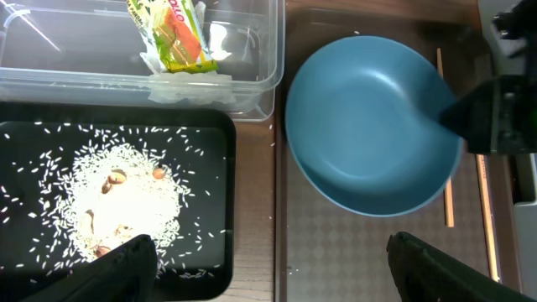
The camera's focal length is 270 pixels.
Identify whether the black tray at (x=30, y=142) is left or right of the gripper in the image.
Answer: Easy: left.
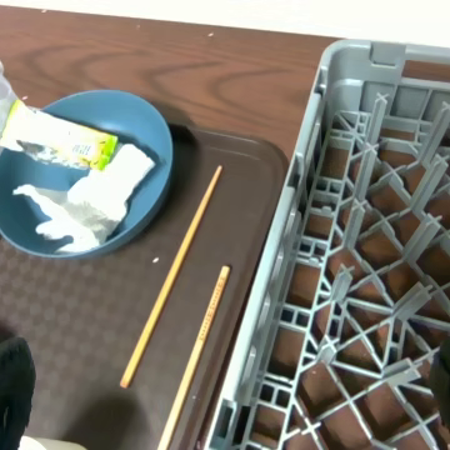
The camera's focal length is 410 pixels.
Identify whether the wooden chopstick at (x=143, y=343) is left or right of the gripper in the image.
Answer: Easy: left.
